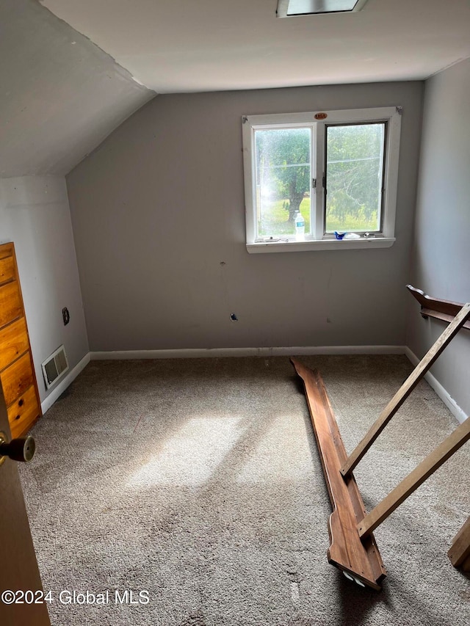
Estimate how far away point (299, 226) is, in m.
3.350
